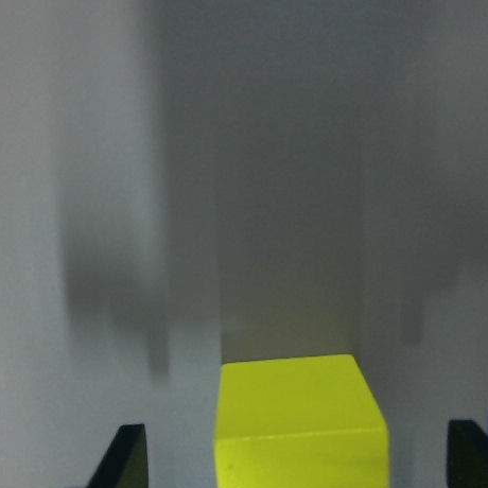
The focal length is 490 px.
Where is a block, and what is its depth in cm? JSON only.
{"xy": [300, 429], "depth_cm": 14.3}
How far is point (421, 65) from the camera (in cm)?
16.4
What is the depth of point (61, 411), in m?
0.190
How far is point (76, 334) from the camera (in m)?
0.183
